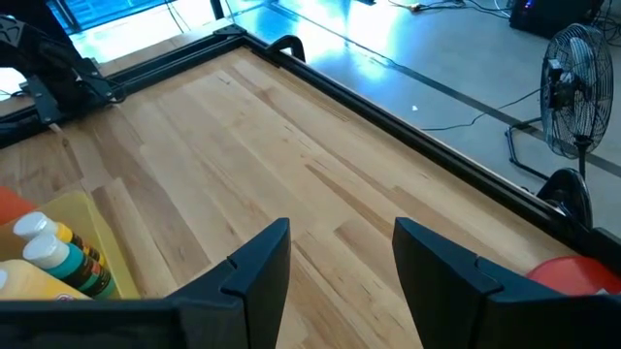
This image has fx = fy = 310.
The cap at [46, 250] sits 282 mm from the camera.
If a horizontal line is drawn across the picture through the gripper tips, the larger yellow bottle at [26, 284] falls below it.
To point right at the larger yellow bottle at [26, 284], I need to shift 222 mm to the left and 99 mm down.
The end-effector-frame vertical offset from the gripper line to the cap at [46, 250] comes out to 109 mm down.
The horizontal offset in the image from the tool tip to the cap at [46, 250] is 258 mm to the left.
